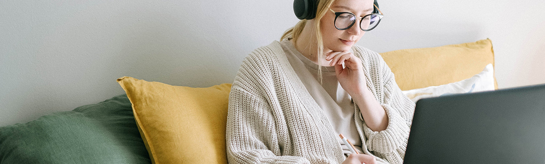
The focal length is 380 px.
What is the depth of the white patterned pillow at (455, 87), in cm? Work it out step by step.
Opposite edges: (405, 95), (493, 67)
Actual size ≈ 38.2 cm
Apparent size = sqrt((493 - 405)^2 + (95 - 67)^2) = 92 px
Depth = focal length * actual size / apparent size = 380 * 38.2 / 92 = 157.8 cm
